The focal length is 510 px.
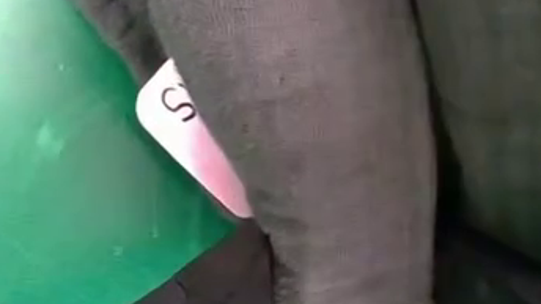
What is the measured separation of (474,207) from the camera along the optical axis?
0.085 meters

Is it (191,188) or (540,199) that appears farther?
(191,188)

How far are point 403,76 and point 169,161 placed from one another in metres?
0.050

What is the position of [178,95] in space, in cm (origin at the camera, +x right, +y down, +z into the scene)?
(-1.6, -1.0, 9.1)

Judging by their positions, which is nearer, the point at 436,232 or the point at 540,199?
the point at 540,199

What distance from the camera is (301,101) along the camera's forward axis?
78 millimetres

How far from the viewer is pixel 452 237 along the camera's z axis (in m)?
0.090

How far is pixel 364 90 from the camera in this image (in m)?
0.079

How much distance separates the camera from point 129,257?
101mm

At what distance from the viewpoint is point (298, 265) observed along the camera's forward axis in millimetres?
88

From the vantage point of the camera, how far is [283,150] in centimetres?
8.0

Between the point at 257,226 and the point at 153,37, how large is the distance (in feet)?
0.130

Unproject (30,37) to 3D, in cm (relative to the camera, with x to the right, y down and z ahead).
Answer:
(-4.3, -2.1, 9.3)

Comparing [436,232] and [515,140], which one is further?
[436,232]

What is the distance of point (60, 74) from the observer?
9.5 cm

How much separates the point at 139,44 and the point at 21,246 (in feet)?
0.137

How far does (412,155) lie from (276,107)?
0.080 ft

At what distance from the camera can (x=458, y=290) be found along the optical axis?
0.086 m

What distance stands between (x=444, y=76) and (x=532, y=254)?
0.031 m

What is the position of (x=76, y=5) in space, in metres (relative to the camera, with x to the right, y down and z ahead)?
(-0.036, -0.027, 0.094)
